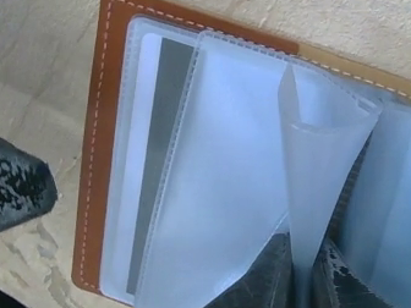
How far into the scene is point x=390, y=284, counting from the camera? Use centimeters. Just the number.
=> 13.6
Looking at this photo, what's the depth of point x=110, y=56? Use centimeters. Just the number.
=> 16.3
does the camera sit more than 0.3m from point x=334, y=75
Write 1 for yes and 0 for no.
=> 0
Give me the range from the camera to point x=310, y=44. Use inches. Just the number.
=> 5.3
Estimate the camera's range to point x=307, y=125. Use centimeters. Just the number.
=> 12.5
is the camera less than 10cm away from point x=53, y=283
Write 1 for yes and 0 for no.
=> 0
